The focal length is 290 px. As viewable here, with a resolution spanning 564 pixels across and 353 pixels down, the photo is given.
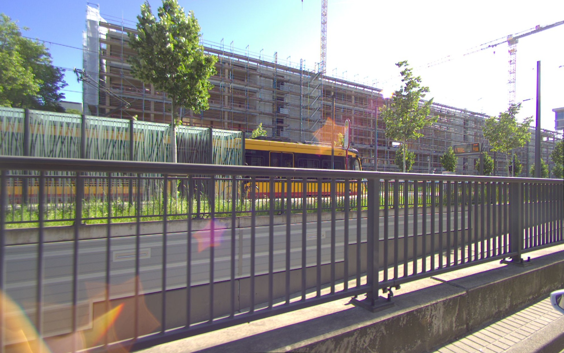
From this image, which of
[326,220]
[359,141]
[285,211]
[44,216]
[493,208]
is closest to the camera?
[493,208]

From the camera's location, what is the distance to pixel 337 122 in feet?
186

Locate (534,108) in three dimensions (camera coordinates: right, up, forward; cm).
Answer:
(1815, 487, 2097)

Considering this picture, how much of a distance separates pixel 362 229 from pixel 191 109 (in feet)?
22.2

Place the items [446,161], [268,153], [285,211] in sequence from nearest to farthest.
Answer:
[285,211], [268,153], [446,161]

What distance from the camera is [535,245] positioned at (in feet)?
12.3

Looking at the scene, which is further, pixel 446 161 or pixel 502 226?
pixel 446 161

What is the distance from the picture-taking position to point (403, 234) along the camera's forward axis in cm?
1097

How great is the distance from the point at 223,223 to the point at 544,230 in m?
6.23

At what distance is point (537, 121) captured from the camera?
825 inches

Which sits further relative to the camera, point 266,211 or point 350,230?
point 350,230

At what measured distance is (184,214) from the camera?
752cm

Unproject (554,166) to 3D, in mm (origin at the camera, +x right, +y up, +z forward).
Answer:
(57605, 2509, 61622)

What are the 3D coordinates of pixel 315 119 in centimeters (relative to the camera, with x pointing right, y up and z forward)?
(559, 1004, 5154)

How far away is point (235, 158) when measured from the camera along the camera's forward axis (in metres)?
10.4

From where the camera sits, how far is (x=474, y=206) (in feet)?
9.99

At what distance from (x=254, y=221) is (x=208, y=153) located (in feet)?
10.7

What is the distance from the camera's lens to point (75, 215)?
655 cm

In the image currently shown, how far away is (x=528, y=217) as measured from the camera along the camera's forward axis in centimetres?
380

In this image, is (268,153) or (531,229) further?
(268,153)

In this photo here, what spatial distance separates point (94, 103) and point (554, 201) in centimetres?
4284

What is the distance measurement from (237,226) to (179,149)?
360 cm

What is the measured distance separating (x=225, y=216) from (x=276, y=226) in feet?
5.03
